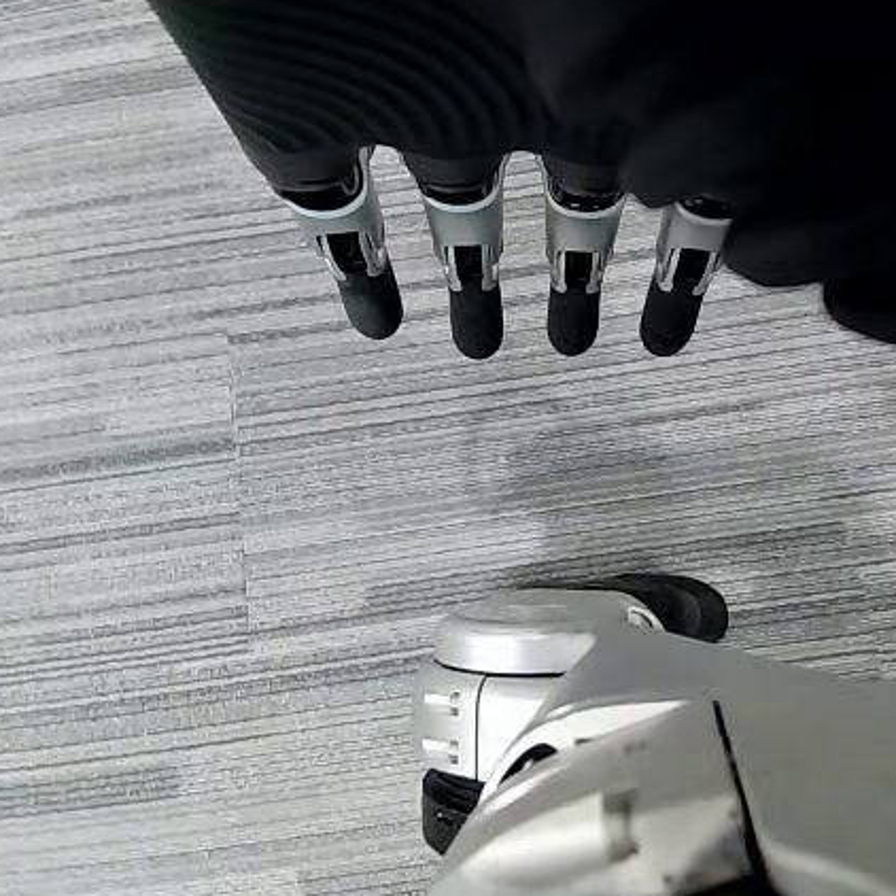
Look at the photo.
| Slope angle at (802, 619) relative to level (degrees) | 0 deg |
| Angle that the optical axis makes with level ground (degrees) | 75 deg |
